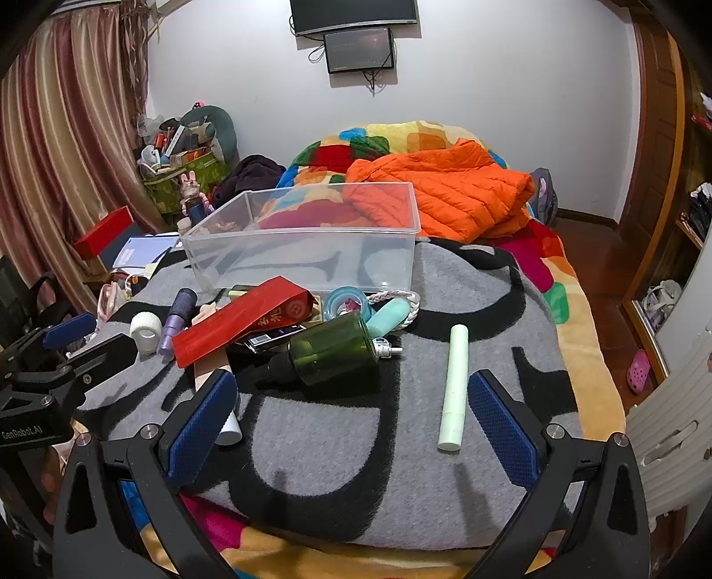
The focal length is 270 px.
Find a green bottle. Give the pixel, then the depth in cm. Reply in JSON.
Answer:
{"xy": [331, 349], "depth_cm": 17.3}

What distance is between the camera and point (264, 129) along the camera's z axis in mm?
1596

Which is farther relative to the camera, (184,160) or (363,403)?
(184,160)

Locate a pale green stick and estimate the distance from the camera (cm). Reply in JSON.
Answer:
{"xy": [454, 385], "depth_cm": 17.5}

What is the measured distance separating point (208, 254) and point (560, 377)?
37.0 centimetres

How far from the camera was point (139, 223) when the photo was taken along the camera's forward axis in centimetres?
145.3

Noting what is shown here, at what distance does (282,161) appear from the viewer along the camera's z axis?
176.0cm

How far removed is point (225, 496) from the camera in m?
0.126

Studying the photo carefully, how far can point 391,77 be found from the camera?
4.153ft

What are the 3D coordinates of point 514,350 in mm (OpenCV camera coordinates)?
(142, 47, 205)

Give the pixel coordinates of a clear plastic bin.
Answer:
[306, 249]

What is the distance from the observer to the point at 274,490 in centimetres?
13.2

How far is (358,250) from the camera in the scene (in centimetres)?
25.1

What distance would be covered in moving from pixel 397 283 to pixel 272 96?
1843mm

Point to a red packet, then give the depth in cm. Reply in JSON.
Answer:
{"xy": [240, 323], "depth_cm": 20.9}

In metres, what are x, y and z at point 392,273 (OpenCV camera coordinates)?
(0.041, -0.021, 0.262)

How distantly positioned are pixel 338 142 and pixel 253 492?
990mm

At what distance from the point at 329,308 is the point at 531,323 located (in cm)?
19.5

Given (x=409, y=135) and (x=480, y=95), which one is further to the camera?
(x=480, y=95)

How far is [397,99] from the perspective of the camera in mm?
1365

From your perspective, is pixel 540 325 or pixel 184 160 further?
pixel 184 160
